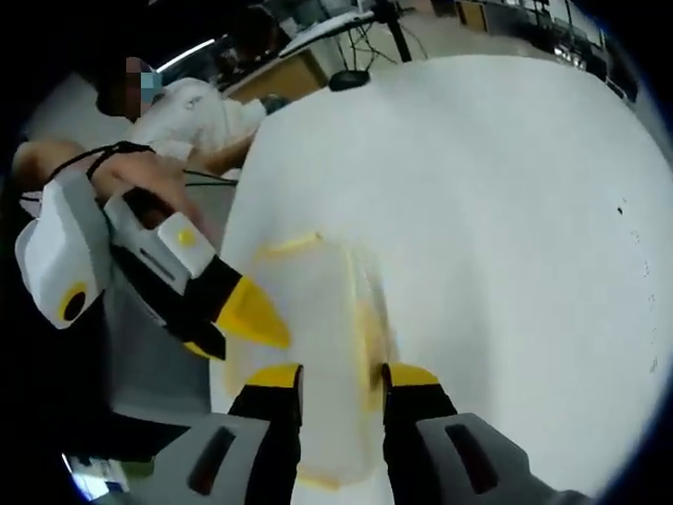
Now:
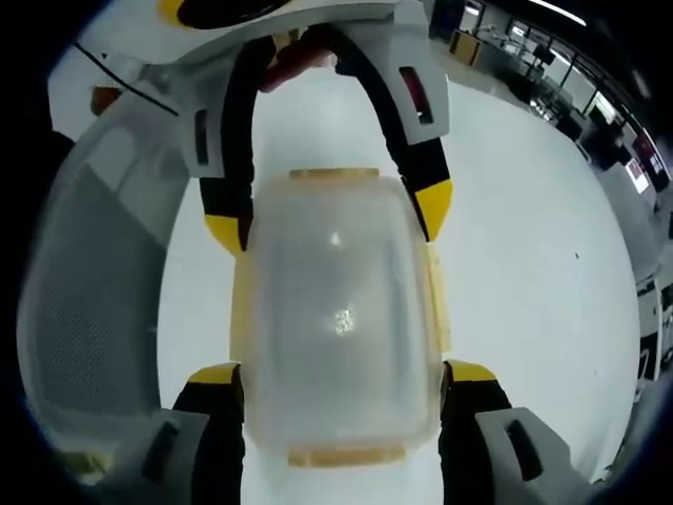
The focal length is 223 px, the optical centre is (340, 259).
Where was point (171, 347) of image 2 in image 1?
hidden
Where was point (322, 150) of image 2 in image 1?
[318, 174]
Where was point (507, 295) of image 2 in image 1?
[512, 277]
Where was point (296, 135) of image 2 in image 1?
[299, 165]
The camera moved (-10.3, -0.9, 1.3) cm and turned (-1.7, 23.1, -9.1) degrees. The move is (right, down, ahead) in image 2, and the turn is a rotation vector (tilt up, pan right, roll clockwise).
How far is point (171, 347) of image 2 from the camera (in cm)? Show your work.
Match in image 1: hidden, so can't triangulate
Estimated depth: about 16.1 cm
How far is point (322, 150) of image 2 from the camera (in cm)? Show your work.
Match in image 1: (318, 174)
Lens distortion: too large to triangulate
Estimated depth: about 24.9 cm
